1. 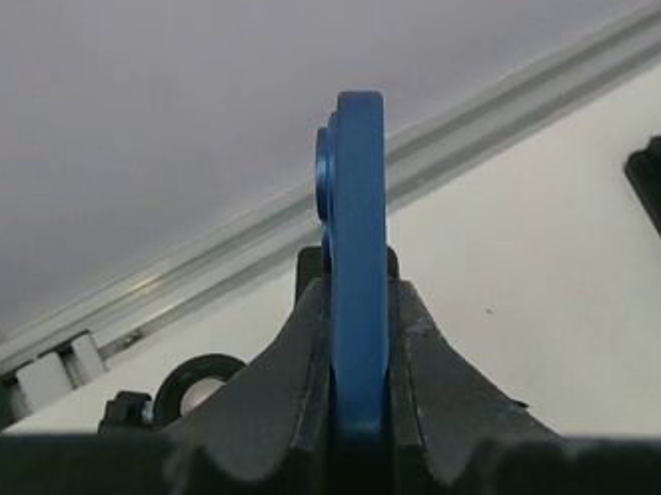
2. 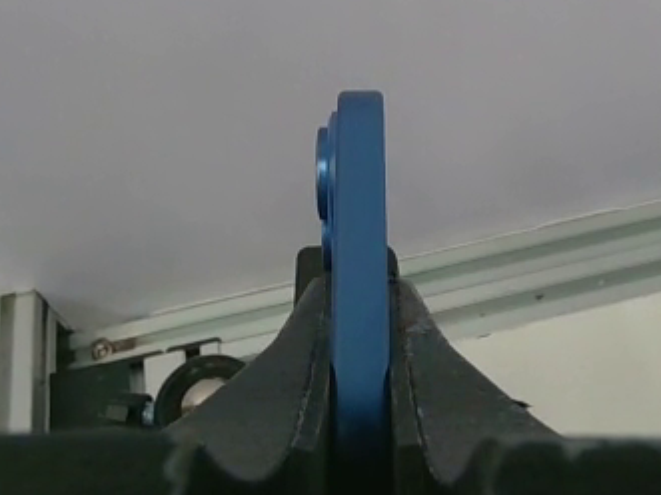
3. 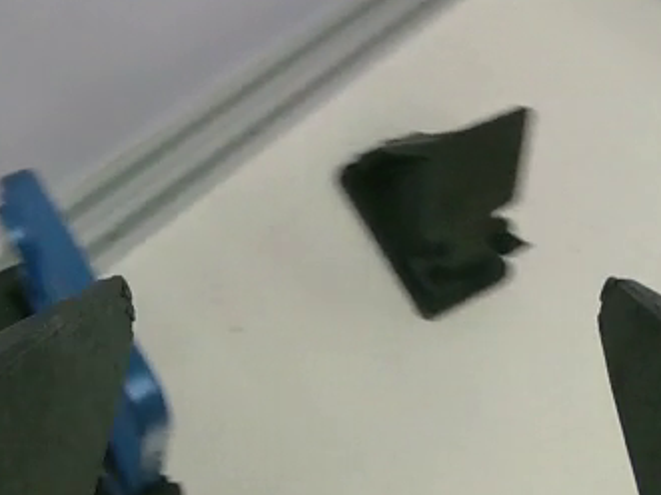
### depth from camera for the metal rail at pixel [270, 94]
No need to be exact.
554 mm.

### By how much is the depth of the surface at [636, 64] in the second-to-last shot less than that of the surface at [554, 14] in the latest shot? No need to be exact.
265 mm.

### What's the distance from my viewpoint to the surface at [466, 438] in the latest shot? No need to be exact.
442 mm.

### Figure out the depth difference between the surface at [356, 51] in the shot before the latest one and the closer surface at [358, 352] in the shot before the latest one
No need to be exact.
216 mm.

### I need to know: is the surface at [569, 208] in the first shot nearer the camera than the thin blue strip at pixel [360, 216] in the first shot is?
No.

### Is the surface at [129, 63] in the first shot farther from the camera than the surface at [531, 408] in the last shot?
No.

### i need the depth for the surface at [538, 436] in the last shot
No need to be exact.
450 mm.

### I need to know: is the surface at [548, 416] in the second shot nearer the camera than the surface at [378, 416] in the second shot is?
No.

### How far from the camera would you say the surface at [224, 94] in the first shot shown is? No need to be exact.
405 mm.

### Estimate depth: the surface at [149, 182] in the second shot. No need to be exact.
367 mm.

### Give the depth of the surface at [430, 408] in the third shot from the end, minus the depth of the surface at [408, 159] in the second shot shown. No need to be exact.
-296 mm.

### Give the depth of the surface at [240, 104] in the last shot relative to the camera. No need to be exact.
551 mm.

